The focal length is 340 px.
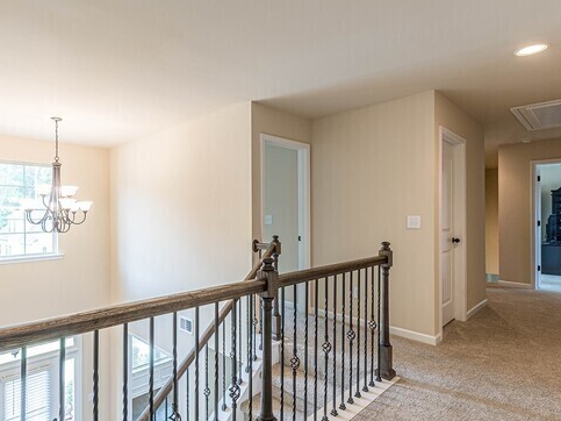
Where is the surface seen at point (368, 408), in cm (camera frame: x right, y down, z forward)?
(56, 127, 222)

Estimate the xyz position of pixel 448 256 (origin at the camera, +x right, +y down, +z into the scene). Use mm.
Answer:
(1854, 508, 3906)

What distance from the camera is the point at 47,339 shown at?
101 cm

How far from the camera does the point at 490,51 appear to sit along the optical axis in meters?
2.53

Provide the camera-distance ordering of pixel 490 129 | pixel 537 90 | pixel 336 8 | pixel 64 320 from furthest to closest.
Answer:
pixel 490 129 > pixel 537 90 > pixel 336 8 > pixel 64 320

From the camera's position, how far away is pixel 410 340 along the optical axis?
3.36m

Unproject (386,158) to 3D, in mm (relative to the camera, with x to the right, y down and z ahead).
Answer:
(1064, -525, 3556)

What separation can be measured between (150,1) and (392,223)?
279 cm

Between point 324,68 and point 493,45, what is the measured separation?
1146 mm

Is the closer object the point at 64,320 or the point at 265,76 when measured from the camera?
the point at 64,320

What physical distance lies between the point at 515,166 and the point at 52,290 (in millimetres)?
7549

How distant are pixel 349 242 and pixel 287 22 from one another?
243cm

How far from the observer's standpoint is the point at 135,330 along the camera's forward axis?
5.21 meters

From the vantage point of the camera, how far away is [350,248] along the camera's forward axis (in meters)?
3.86

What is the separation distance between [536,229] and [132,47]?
20.4 ft

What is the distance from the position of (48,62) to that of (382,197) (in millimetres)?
3140

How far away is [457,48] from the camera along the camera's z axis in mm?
2460

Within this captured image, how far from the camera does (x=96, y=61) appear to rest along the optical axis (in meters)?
2.50

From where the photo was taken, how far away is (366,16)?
6.70 ft

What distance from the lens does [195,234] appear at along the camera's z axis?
13.4 ft

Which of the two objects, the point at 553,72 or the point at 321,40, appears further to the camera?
the point at 553,72

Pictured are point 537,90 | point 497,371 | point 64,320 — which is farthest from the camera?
point 537,90

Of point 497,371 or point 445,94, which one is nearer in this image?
point 497,371
